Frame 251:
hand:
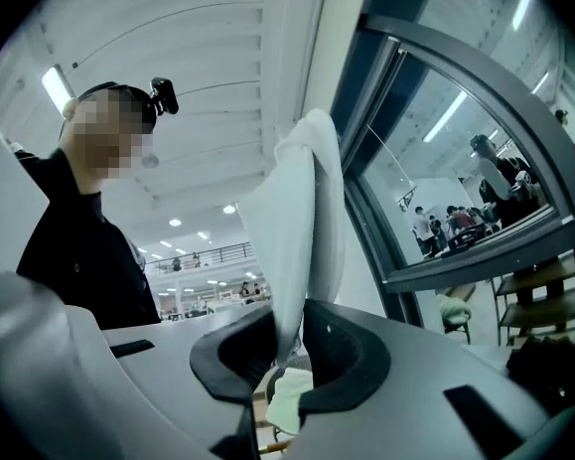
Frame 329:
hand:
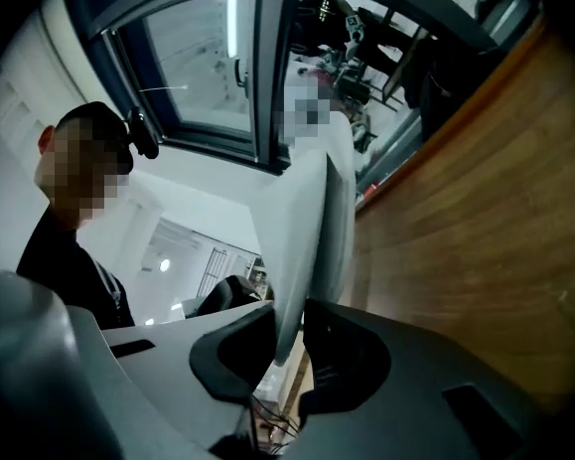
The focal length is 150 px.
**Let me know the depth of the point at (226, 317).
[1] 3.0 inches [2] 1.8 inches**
1

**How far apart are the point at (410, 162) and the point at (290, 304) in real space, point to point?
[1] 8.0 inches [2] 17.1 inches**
1

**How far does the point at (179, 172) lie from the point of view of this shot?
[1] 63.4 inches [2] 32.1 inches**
2

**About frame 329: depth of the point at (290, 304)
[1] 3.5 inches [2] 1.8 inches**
1

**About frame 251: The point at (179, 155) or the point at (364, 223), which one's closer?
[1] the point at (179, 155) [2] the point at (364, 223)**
2

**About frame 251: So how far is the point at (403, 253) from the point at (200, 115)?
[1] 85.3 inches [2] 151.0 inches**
1

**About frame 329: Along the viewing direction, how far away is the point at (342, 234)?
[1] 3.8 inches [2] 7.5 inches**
1

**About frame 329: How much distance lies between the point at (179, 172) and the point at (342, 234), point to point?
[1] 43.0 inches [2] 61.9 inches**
1

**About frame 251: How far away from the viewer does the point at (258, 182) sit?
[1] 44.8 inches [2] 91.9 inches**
2

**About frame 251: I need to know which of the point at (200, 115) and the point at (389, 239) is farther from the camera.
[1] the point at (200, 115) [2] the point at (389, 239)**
1

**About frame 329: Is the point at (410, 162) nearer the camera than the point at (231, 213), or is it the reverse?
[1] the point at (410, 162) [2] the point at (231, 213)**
1

